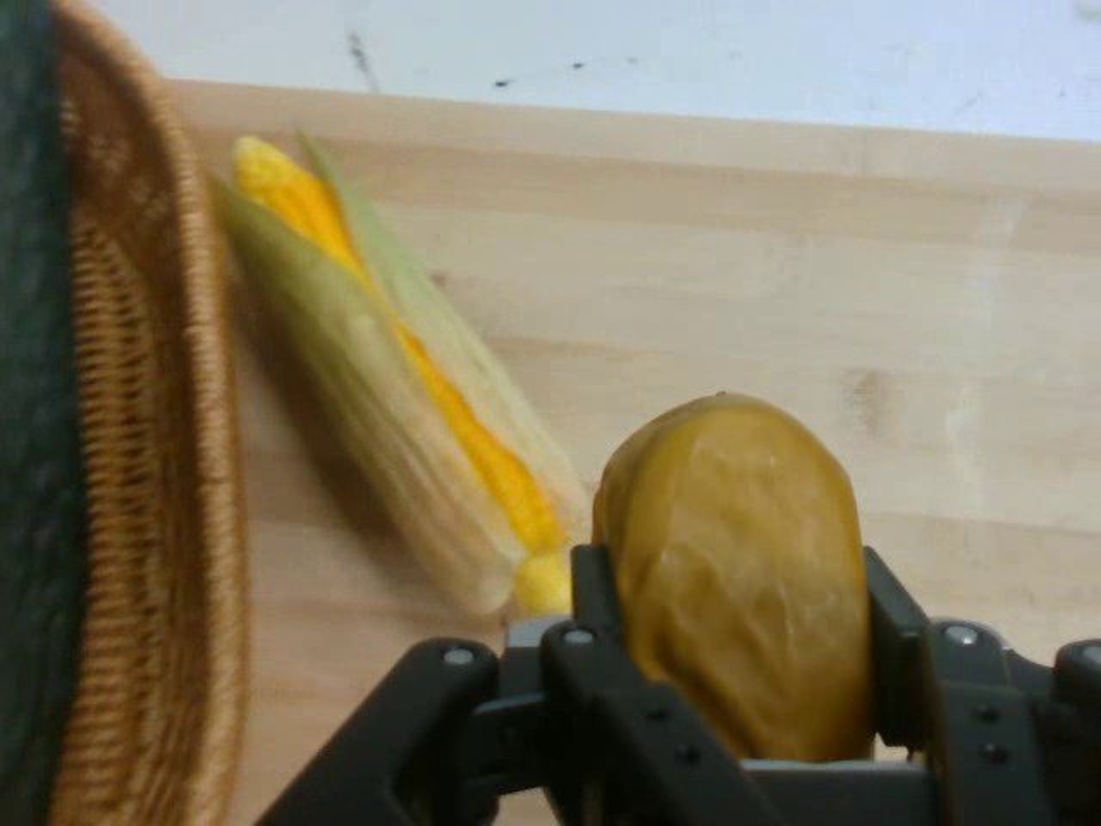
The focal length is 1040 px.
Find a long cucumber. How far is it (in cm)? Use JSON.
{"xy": [31, 431], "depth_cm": 29.2}
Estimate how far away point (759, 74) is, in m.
0.392
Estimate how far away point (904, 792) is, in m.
0.108
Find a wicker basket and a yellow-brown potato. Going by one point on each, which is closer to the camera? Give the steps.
Wicker basket: pixel (148, 463), depth ≈ 35.0 cm
Yellow-brown potato: pixel (738, 567), depth ≈ 15.4 cm
Compare the depths: 15.4 < 35.0
Closer to the camera: yellow-brown potato
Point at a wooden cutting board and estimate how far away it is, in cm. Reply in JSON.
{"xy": [776, 258], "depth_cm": 36.6}
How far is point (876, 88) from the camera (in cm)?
38.7
